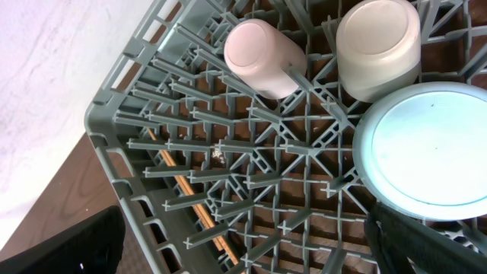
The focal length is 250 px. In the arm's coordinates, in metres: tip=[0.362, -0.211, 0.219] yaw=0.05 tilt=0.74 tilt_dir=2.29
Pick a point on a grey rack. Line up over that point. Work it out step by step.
Grey rack: pixel (283, 191)
Spot straight below the gripper: (331, 189)
Gap right in the image ~ -0.063 m
Gap up in the image ~ -0.007 m
Image right, in the arm's axes = (cos(yaw), sin(yaw)) = (cos(0.05), sin(0.05)) = (0.999, 0.050)
Image up, in the arm's axes = (-sin(yaw), cos(yaw)) = (-0.050, 0.999)
Move = gap right * image right + gap up * image up = -0.063 * (0.999, 0.050) + (-0.007) * (-0.050, 0.999) = (-0.063, -0.010) m
Target = tip + move = (0.362, -0.211) + (-0.063, -0.010) = (0.299, -0.221) m
Distance to move = sqrt((-0.063)**2 + (-0.010)**2) = 0.064 m
Lined up already (within 0.02 m)? 0.064 >= 0.02, so no
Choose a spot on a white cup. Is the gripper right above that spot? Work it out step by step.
White cup: pixel (261, 52)
Spot straight below the gripper: (331, 189)
Gap right in the image ~ -0.045 m
Gap up in the image ~ 0.132 m
Image right, in the arm's axes = (cos(yaw), sin(yaw)) = (cos(0.05), sin(0.05)) = (0.999, 0.050)
Image up, in the arm's axes = (-sin(yaw), cos(yaw)) = (-0.050, 0.999)
Move = gap right * image right + gap up * image up = -0.045 * (0.999, 0.050) + 0.132 * (-0.050, 0.999) = (-0.052, 0.130) m
Target = tip + move = (0.362, -0.211) + (-0.052, 0.130) = (0.310, -0.081) m
Distance to move = sqrt((-0.052)**2 + 0.130**2) = 0.140 m
Lined up (within 0.02 m)? 0.140 >= 0.02, so no
